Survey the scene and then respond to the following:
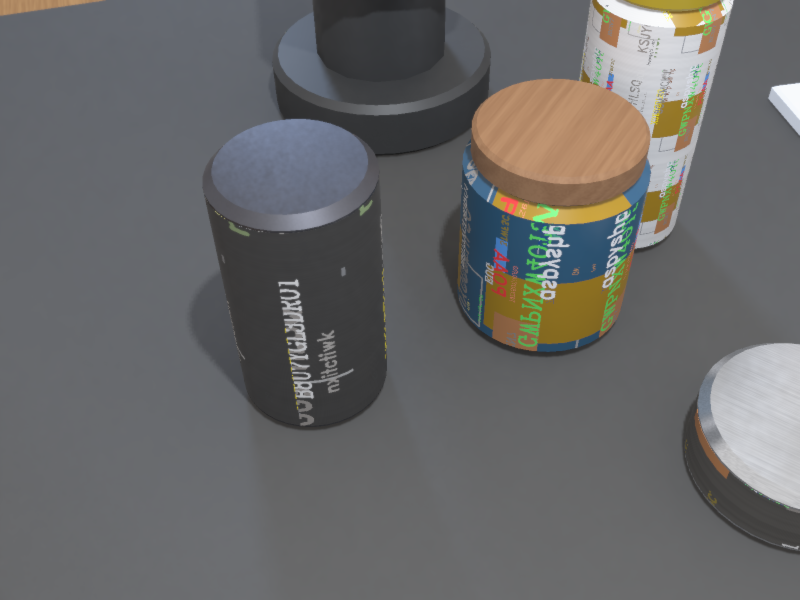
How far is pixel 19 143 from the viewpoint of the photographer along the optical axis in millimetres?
559

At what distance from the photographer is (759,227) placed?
1.624ft

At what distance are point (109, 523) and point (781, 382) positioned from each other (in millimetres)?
281

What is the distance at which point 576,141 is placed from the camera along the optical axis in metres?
0.377

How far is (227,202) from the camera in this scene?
1.070 feet

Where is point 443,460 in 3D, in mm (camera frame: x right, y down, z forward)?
(19, 69, 393)

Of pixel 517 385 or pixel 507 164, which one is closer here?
pixel 507 164

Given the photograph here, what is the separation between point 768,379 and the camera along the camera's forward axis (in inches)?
14.83

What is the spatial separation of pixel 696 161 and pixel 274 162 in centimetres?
29.6

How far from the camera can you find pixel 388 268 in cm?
47.7

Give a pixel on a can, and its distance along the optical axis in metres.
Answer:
(302, 267), 0.333 metres

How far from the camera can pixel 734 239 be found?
489 millimetres

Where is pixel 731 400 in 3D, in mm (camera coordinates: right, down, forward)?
(134, 40, 369)

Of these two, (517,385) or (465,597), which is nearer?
(465,597)

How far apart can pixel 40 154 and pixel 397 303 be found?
250 millimetres

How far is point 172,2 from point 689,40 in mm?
425

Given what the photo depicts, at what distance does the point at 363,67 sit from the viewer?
0.532 m

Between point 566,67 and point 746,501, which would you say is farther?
point 566,67
